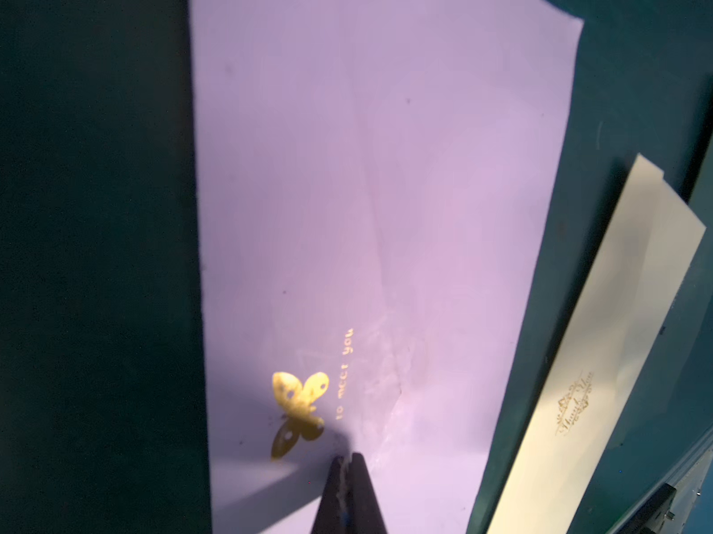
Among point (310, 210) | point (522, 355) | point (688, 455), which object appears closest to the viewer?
point (310, 210)

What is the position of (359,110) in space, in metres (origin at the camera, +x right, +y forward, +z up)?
(0.000, 0.071, 0.033)

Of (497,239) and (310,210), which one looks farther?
(497,239)

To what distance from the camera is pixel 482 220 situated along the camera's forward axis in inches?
3.81

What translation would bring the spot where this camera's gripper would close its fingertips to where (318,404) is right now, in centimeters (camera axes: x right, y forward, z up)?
(-0.8, -1.0, 1.9)

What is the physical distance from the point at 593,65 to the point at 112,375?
0.536ft

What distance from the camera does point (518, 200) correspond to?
10.3cm

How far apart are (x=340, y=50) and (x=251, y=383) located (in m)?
0.073

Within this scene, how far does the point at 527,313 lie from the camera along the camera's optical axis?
123 millimetres

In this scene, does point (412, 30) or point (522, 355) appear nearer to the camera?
point (412, 30)

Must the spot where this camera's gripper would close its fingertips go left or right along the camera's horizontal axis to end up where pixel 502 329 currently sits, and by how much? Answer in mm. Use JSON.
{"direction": "right", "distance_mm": 59}

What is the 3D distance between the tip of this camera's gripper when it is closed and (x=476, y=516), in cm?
9.9

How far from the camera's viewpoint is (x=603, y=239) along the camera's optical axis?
0.138 m

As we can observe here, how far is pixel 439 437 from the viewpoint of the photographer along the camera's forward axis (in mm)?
112

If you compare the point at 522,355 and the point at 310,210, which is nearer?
the point at 310,210

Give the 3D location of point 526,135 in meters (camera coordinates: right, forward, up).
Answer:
(0.053, 0.099, 0.039)

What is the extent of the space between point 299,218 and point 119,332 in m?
0.042

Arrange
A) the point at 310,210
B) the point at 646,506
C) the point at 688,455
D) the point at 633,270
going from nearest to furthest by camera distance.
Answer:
1. the point at 310,210
2. the point at 633,270
3. the point at 646,506
4. the point at 688,455

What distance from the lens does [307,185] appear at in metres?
0.068

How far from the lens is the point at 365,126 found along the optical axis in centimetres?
7.2

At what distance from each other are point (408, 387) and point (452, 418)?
1.22 inches

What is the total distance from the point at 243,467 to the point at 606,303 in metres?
0.177

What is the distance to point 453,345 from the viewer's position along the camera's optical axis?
10.4 centimetres

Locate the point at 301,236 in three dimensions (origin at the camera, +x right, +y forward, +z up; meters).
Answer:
(-0.013, 0.069, 0.006)

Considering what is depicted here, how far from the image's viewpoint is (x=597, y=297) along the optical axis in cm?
14.7

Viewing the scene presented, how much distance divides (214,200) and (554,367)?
0.158 m

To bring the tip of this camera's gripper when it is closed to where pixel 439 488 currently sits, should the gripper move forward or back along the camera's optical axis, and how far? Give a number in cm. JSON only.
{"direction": "forward", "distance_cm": 2.8}
